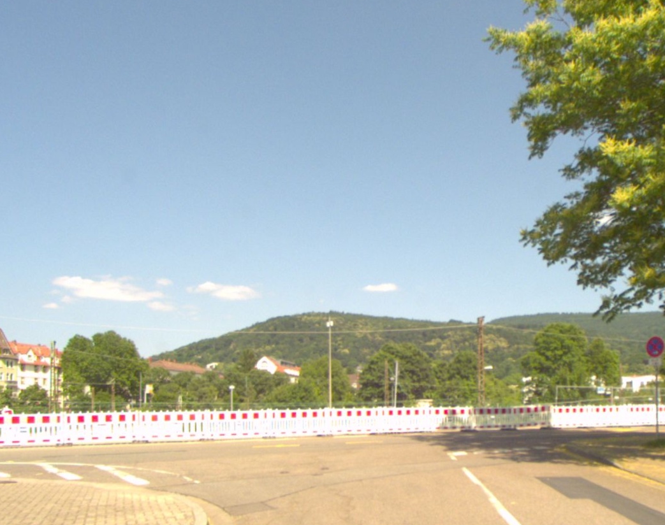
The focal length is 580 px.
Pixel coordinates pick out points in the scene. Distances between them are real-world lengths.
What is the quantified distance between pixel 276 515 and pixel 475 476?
4.96 m

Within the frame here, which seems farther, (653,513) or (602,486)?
(602,486)

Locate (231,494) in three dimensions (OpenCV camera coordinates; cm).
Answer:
(-177, 408, 994)

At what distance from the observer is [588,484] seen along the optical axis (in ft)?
32.4

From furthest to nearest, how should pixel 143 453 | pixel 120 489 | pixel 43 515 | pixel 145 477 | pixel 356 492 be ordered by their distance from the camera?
pixel 143 453
pixel 145 477
pixel 120 489
pixel 356 492
pixel 43 515

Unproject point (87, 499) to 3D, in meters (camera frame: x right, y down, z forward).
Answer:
(-4.27, 4.16, 10.17)

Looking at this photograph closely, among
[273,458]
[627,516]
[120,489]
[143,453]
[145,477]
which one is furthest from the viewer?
[143,453]

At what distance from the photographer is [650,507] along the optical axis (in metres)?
7.62

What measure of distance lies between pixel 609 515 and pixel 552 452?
30.6 ft

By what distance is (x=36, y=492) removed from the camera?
35.6ft

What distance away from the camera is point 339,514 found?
25.5 ft

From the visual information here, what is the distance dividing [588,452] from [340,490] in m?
8.26

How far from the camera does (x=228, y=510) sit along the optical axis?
28.3ft

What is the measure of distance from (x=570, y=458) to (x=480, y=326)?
42649mm

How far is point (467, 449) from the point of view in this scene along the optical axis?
16.9m

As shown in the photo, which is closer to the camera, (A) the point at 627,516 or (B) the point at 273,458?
(A) the point at 627,516

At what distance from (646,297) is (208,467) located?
10623 millimetres

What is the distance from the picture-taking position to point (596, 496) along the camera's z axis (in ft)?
28.3

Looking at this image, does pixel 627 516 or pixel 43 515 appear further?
pixel 43 515

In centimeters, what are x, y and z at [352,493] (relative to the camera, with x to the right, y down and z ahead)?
(34, 391, 940)

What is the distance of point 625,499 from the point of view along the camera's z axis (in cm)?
822

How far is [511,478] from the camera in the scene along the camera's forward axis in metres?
10.8

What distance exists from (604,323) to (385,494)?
21.6 feet
